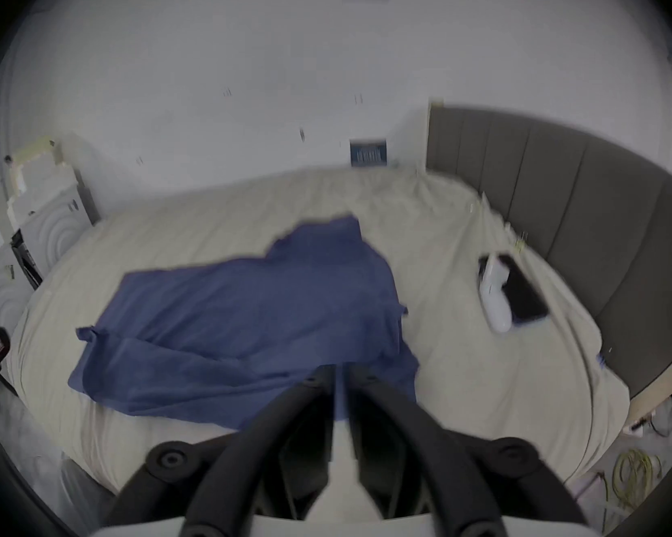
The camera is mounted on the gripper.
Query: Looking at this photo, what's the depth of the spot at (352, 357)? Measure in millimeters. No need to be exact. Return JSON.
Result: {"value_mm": 259}
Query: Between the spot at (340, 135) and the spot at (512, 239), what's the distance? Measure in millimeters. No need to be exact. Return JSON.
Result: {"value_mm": 873}
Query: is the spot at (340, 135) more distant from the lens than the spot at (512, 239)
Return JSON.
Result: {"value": true}
